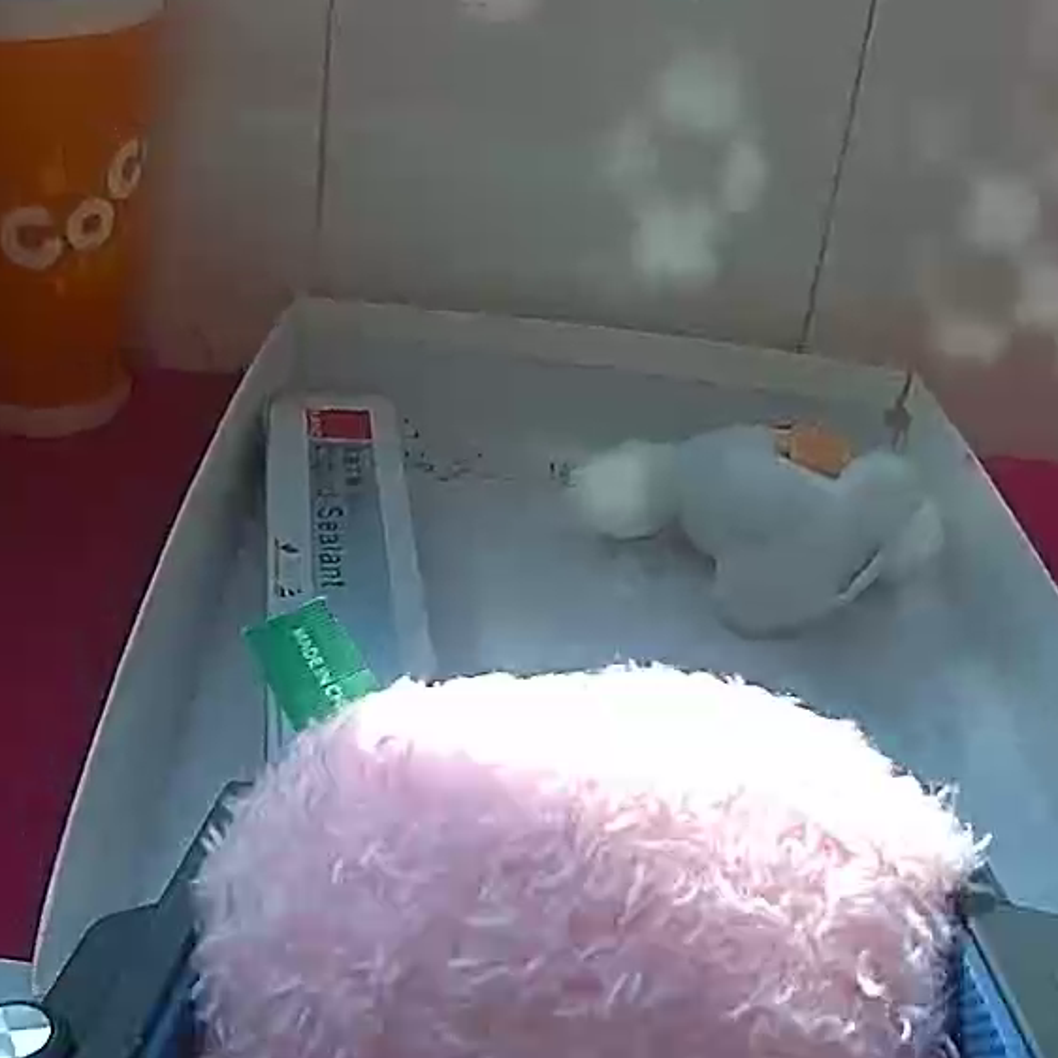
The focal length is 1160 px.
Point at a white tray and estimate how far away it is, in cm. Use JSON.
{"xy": [1049, 618], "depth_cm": 33.3}
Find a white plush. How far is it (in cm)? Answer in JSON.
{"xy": [769, 514], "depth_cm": 32.8}
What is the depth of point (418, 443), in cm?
42.7
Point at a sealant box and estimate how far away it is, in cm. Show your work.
Pixel: (337, 528)
Edge pixels: (267, 548), (409, 528)
Apparent span = √((409 - 267)² + (548 - 528)²) = 143 px
Real span ≈ 4.1 cm
Depth = focal length × real span / apparent span = 1160 × 4.1 / 143 = 33.3 cm
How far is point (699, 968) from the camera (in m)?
0.080
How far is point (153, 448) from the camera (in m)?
0.398
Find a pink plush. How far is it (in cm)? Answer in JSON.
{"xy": [578, 977], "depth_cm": 7.9}
